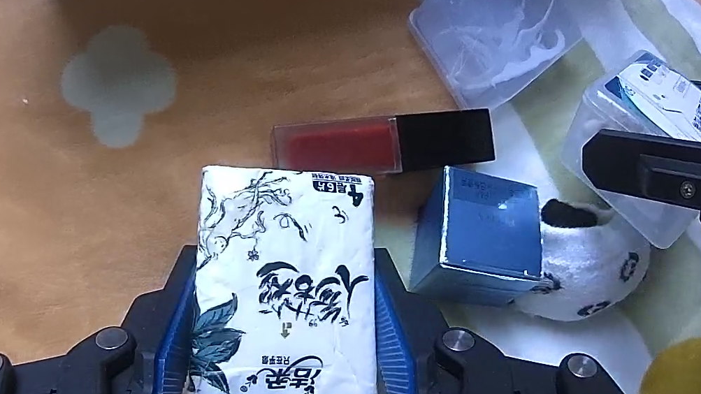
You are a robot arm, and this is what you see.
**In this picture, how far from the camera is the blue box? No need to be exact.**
5 inches

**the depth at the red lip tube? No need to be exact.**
5 inches

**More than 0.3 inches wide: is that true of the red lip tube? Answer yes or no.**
yes

